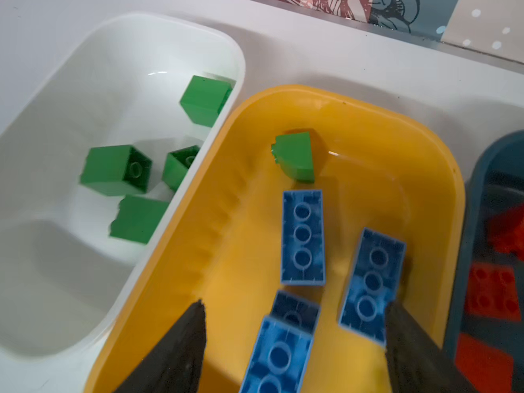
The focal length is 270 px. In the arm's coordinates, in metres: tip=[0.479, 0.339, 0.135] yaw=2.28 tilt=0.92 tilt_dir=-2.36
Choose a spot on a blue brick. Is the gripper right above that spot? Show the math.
Blue brick: at (377, 265)
Going straight down, the gripper lands at: (307, 306)
Gap right in the image ≈ 0.050 m
Gap up in the image ≈ 0.024 m
Image right, in the arm's axes = (cos(yaw), sin(yaw)) = (cos(2.28), sin(2.28)) = (-0.651, 0.759)
Image up, in the arm's axes = (-sin(yaw), cos(yaw)) = (-0.759, -0.651)
Move = gap right × image right + gap up × image up = 0.050 × (-0.651, 0.759) + 0.024 × (-0.759, -0.651) = (-0.051, 0.022) m
Target = tip + move = (0.479, 0.339) + (-0.051, 0.022) = (0.428, 0.361) m
Length of the move = √((-0.051)² + 0.022²) = 0.056 m
Lined up (within 0.02 m)? 0.056 ≥ 0.02, so no
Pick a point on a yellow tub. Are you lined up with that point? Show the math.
Yellow tub: at (388, 176)
Going straight down, the gripper lands at: (307, 306)
Gap right in the image ≈ 0.071 m
Gap up in the image ≈ 0.093 m
Image right, in the arm's axes = (cos(yaw), sin(yaw)) = (cos(2.28), sin(2.28)) = (-0.651, 0.759)
Image up, in the arm's axes = (-sin(yaw), cos(yaw)) = (-0.759, -0.651)
Move = gap right × image right + gap up × image up = 0.071 × (-0.651, 0.759) + 0.093 × (-0.759, -0.651) = (-0.117, -0.007) m
Target = tip + move = (0.479, 0.339) + (-0.117, -0.007) = (0.362, 0.332) m
Length of the move = √((-0.117)² + (-0.007)²) = 0.117 m
Lined up (within 0.02 m)? 0.117 ≥ 0.02, so no
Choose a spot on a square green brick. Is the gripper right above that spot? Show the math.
Square green brick: at (116, 169)
Going straight down, the gripper lands at: (307, 306)
Gap right in the image ≈ -0.156 m
Gap up in the image ≈ 0.097 m
Image right, in the arm's axes = (cos(yaw), sin(yaw)) = (cos(2.28), sin(2.28)) = (-0.651, 0.759)
Image up, in the arm's axes = (-sin(yaw), cos(yaw)) = (-0.759, -0.651)
Move = gap right × image right + gap up × image up = -0.156 × (-0.651, 0.759) + 0.097 × (-0.759, -0.651) = (0.028, -0.182) m
Target = tip + move = (0.479, 0.339) + (0.028, -0.182) = (0.507, 0.157) m
Length of the move = √(0.028² + (-0.182)²) = 0.184 m
Lined up (within 0.02 m)? 0.184 ≥ 0.02, so no
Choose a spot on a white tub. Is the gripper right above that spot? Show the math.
White tub: at (25, 267)
Going straight down, the gripper lands at: (307, 306)
Gap right in the image ≈ -0.238 m
Gap up in the image ≈ 0.029 m
Image right, in the arm's axes = (cos(yaw), sin(yaw)) = (cos(2.28), sin(2.28)) = (-0.651, 0.759)
Image up, in the arm's axes = (-sin(yaw), cos(yaw)) = (-0.759, -0.651)
Move = gap right × image right + gap up × image up = -0.238 × (-0.651, 0.759) + 0.029 × (-0.759, -0.651) = (0.133, -0.200) m
Target = tip + move = (0.479, 0.339) + (0.133, -0.200) = (0.612, 0.139) m
Length of the move = √(0.133² + (-0.200)²) = 0.240 m
Lined up (within 0.02 m)? 0.240 ≥ 0.02, so no
